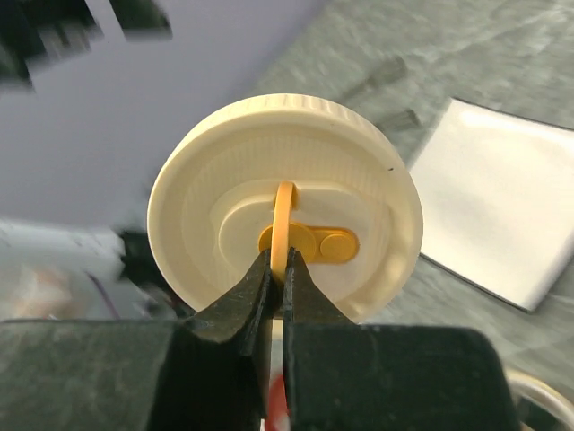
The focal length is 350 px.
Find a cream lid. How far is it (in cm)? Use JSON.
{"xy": [368, 171], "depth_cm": 13.4}
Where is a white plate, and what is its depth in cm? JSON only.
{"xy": [502, 215], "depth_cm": 41.3}
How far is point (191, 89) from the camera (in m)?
0.766
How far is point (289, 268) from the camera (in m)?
0.118
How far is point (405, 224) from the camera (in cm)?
14.3
